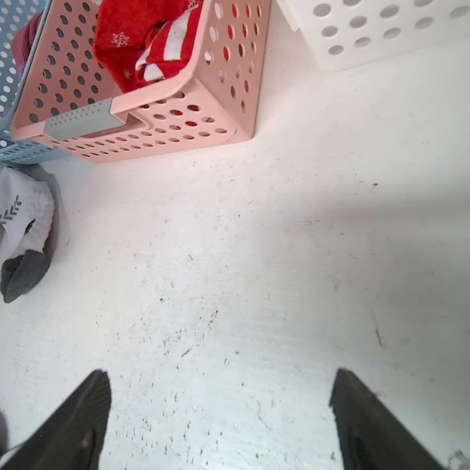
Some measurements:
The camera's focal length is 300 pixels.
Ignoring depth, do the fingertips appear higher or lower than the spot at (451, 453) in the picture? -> higher
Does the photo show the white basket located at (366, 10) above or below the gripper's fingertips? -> above
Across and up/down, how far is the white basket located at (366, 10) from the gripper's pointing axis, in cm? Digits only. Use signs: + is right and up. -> [7.3, 10.4]
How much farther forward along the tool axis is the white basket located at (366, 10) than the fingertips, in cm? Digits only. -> 11.8
